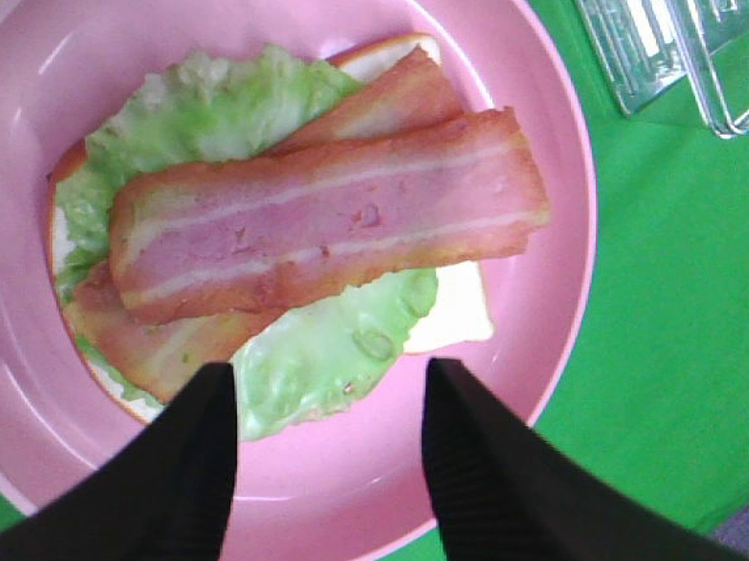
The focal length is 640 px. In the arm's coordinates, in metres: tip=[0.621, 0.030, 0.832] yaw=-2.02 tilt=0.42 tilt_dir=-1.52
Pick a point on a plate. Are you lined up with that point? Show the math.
Plate: at (331, 491)
Where the gripper would land: (234, 308)
Offset right in the picture ≈ 0.038 m
Offset up in the picture ≈ -0.073 m
Picture right, in the arm's axes = (cos(yaw), sin(yaw)) = (cos(-2.02), sin(-2.02)) = (-0.434, -0.901)
Picture up, in the arm's axes = (-sin(yaw), cos(yaw)) = (0.901, -0.434)
Move = offset right × picture right + offset up × picture up = 0.038 × (-0.434, -0.901) + (-0.073) × (0.901, -0.434) = (-0.082, -0.003) m
Goal = tip + move = (0.621, 0.030) + (-0.082, -0.003) = (0.539, 0.027) m
Length of the move = √((-0.082)² + (-0.003)²) = 0.082 m
Lined up (within 0.02 m)? 0.082 ≥ 0.02, so no
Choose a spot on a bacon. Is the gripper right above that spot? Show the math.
Bacon: at (261, 233)
Where the gripper would land: (234, 308)
Offset right in the picture ≈ 0.007 m
Offset up in the picture ≈ 0.021 m
Picture right, in the arm's axes = (cos(yaw), sin(yaw)) = (cos(-2.02), sin(-2.02)) = (-0.434, -0.901)
Picture up, in the arm's axes = (-sin(yaw), cos(yaw)) = (0.901, -0.434)
Move = offset right × picture right + offset up × picture up = 0.007 × (-0.434, -0.901) + 0.021 × (0.901, -0.434) = (0.016, -0.015) m
Goal = tip + move = (0.621, 0.030) + (0.016, -0.015) = (0.637, 0.015) m
Length of the move = √(0.016² + (-0.015)²) = 0.022 m
Lined up (within 0.02 m)? 0.022 ≥ 0.02, so no
